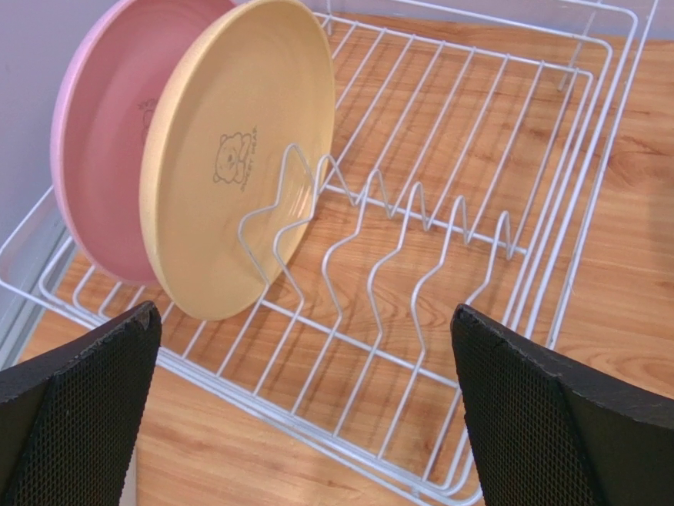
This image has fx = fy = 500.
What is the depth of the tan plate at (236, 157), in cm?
28.5
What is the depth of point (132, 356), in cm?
12.5
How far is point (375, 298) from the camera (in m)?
0.38
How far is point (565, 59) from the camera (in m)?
0.47
